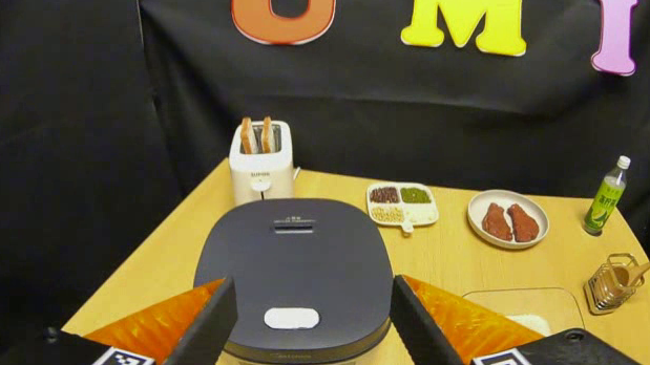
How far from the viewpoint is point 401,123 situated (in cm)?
82.9

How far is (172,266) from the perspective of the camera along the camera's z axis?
1.804 ft

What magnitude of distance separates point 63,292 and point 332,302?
89.6cm

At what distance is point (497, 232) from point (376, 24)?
23.63 inches

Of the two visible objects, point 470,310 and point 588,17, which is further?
point 588,17

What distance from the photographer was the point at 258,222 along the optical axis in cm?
38.1

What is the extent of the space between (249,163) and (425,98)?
1.578 ft

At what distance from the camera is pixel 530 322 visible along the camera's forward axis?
409 mm

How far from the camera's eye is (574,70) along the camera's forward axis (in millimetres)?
645

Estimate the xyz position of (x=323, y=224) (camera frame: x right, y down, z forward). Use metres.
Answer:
(-0.001, 0.056, 0.381)

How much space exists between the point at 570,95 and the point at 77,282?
1486 mm

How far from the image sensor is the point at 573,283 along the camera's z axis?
461 mm

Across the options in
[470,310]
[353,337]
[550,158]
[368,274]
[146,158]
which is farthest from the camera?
[146,158]

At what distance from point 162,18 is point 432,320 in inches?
37.84

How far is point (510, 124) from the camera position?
778 mm

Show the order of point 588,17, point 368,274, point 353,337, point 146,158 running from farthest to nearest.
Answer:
point 146,158
point 588,17
point 368,274
point 353,337

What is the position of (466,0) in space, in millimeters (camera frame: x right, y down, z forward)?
(347, -487, 643)

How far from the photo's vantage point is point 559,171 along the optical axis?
80.3cm

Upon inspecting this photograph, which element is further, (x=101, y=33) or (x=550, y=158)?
(x=550, y=158)

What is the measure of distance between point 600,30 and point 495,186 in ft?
1.942

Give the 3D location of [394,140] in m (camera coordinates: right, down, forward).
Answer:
(0.182, -0.124, 0.856)

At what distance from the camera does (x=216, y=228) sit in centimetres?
37.3

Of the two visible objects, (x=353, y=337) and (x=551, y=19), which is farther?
(x=551, y=19)
